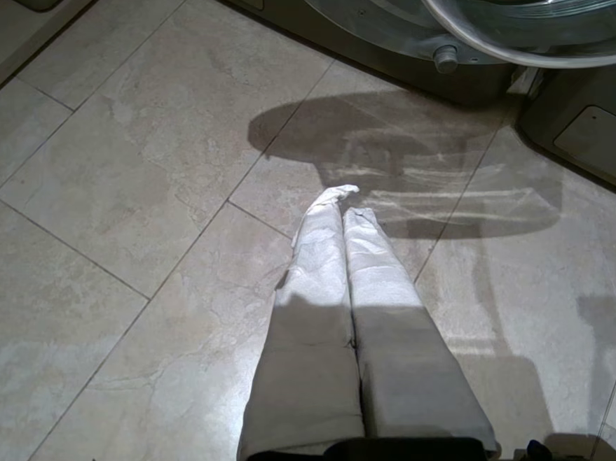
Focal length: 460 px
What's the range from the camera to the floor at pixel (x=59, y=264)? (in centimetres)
roughly 71.9 centimetres

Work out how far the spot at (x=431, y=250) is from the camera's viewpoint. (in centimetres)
roughly 76.0 centimetres

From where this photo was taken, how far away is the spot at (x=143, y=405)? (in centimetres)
roughly 64.7 centimetres

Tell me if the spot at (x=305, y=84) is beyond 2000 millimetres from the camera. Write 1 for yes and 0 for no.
0

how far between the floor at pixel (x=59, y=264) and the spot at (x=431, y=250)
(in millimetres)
roughly 603 millimetres

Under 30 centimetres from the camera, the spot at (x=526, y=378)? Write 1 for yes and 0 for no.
0

